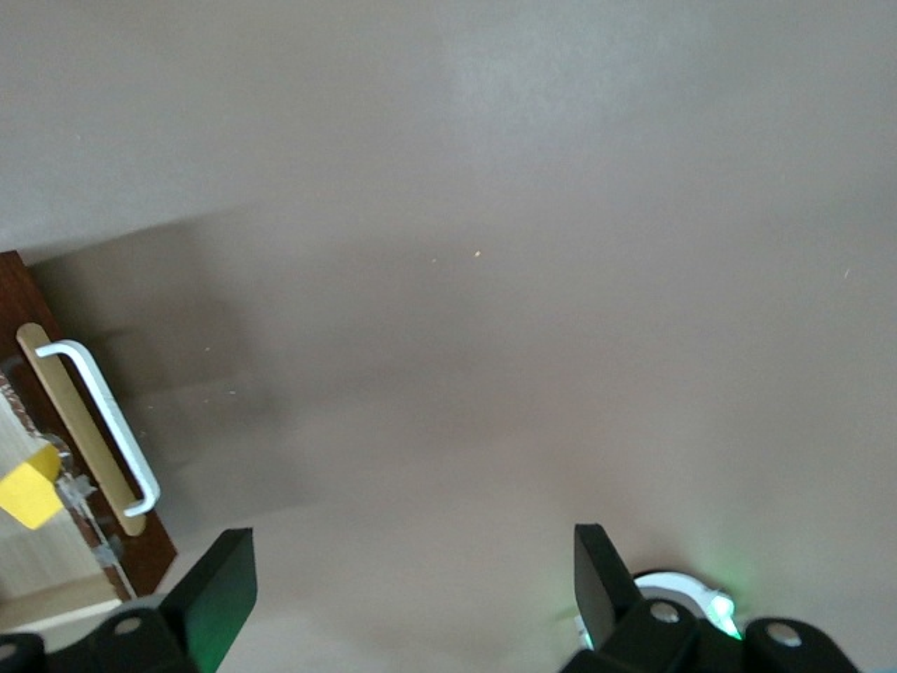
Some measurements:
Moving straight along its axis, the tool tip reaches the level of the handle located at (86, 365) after 11 inches.
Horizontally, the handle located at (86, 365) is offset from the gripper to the left.
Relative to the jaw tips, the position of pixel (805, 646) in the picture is lower.
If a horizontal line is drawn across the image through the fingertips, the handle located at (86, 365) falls above it.
